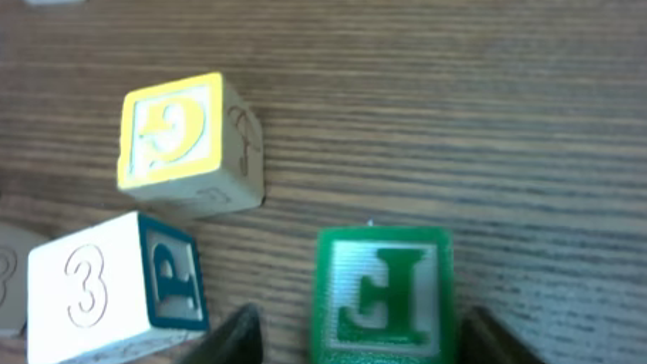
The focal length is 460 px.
> how far in front of the tool tip is the yellow-faced block at (185, 142), along the approach
Report lengths in centimeters.
3.9
> To line the hand up with the yellow-faced block at (185, 142), how far left or right, and how far up or down, in centimeters?
left by 4.5 and up by 2.6
> I want to touch the green-faced block at (380, 302). How should I move, in my own frame, in centimeters?
right by 0.5, up by 0.5 and forward by 0.3
